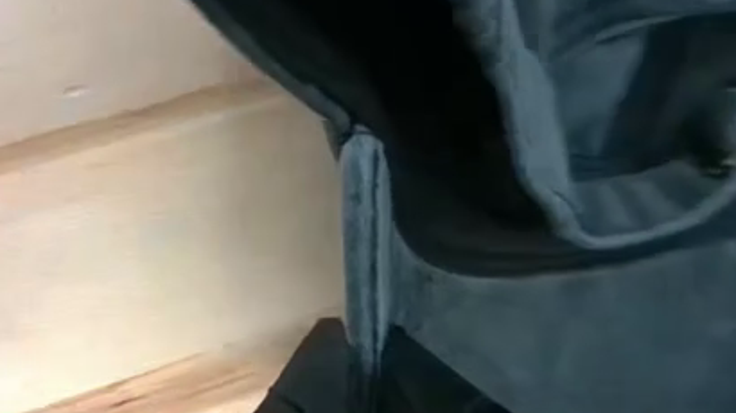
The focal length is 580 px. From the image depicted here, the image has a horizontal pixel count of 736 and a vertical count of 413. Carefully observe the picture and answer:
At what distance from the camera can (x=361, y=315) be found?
10.0cm

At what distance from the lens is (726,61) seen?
14.1 cm

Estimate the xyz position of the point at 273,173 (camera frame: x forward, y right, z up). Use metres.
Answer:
(0.118, -0.019, 0.007)

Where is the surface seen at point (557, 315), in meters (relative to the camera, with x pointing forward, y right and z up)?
(0.150, 0.048, -0.028)

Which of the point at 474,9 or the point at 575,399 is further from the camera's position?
the point at 575,399

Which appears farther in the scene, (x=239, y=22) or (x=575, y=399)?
(x=575, y=399)

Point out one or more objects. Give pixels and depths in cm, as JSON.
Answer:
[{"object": "fabric", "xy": [596, 189], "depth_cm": 14.2}]

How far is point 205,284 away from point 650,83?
109 mm

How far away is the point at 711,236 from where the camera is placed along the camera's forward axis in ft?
0.50

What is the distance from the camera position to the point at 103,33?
0.10 m

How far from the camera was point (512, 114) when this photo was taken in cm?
12.1

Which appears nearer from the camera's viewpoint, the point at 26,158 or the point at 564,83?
the point at 26,158

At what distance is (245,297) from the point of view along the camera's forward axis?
0.409ft

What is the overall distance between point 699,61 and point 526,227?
5.3 centimetres

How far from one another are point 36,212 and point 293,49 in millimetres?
58

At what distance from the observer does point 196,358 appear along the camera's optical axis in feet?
0.41

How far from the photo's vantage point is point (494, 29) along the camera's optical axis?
0.12 meters

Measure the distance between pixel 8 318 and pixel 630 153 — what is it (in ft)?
0.47
